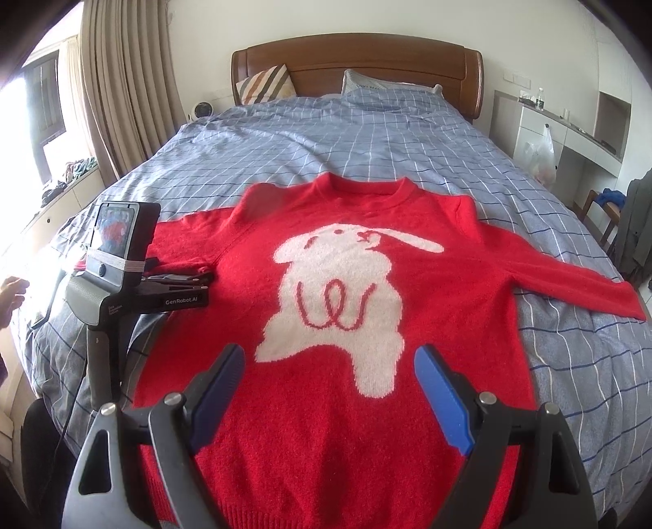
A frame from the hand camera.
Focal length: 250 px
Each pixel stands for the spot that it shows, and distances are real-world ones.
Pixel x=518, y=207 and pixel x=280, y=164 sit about 51.3cm from each other.
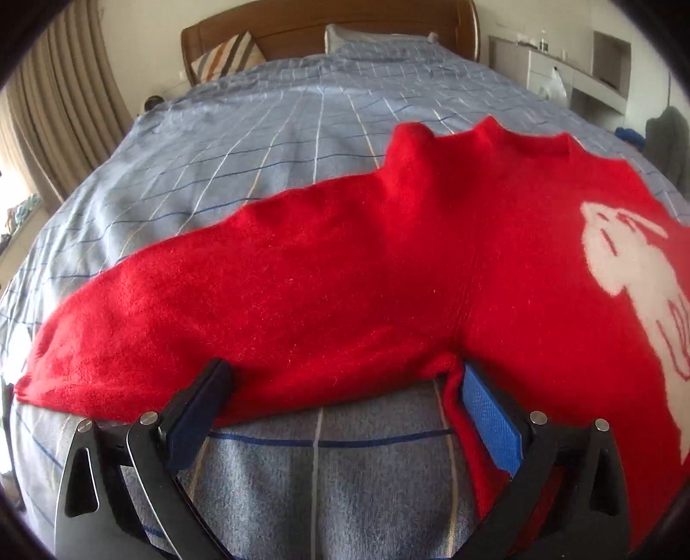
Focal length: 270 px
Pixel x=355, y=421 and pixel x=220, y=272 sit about 9.4cm from each other.
